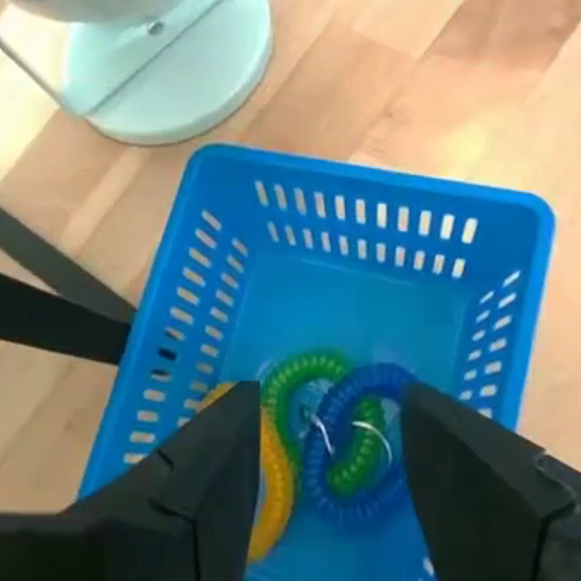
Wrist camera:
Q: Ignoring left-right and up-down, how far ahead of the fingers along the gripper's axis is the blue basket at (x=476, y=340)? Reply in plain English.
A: I'd say 3.1 inches.
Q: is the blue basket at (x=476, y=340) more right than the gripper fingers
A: Yes.
